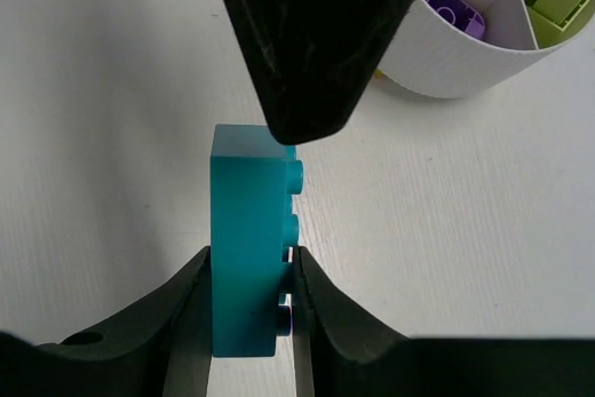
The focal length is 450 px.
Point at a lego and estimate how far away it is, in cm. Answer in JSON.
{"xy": [256, 172], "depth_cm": 11.2}
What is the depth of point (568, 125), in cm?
36.7
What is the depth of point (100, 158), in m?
0.288
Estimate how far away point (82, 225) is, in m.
0.280
